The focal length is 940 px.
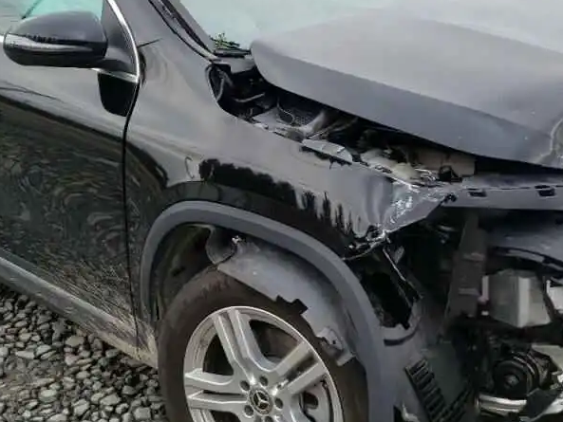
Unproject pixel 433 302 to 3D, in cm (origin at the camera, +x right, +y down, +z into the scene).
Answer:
(40, 24, 248)

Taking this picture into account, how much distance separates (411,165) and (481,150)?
0.21m

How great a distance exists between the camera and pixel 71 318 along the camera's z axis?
3539 mm

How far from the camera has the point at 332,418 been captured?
266 centimetres

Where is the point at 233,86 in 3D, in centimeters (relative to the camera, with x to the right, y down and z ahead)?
(-14, -37, 281)

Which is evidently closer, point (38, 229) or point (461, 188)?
point (461, 188)

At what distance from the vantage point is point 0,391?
3705 mm

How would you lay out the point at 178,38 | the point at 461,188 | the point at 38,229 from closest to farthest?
the point at 461,188 < the point at 178,38 < the point at 38,229

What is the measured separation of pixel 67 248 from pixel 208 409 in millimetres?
880

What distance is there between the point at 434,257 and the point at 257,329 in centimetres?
62

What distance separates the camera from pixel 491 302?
2412 millimetres

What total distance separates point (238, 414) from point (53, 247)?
3.47 feet

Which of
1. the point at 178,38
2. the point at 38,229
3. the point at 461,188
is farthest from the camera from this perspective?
the point at 38,229

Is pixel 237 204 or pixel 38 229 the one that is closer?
pixel 237 204

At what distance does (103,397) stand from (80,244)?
0.66 meters

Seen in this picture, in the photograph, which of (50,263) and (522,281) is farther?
(50,263)

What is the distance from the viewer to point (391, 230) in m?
2.30

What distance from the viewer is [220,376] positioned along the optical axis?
2873mm

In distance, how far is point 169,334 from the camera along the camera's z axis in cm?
293

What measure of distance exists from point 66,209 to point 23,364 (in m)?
0.91

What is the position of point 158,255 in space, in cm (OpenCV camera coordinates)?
(-39, 14, 299)

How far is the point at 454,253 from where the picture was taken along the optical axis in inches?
94.7

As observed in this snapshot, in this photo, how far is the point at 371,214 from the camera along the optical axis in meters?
2.33
